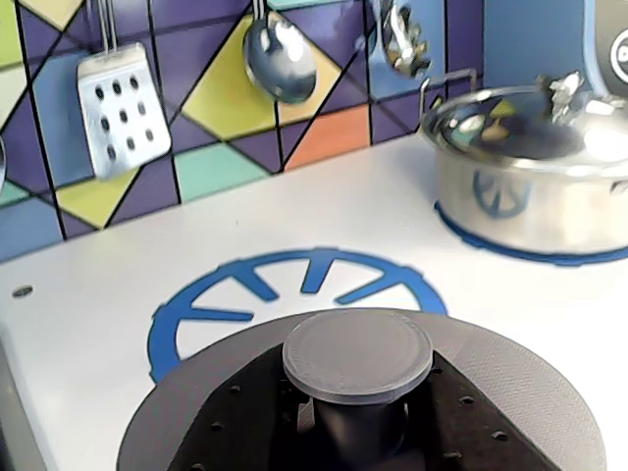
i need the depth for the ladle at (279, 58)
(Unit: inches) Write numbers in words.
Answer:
twelve inches
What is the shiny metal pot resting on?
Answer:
a blue burner shape
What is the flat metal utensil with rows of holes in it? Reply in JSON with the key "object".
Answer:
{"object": "slotted spatula"}
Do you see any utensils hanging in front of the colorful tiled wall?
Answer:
Yes, several metal utensils are hanging there.
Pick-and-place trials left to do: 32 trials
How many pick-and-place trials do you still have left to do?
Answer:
I have 32 trials left to do.
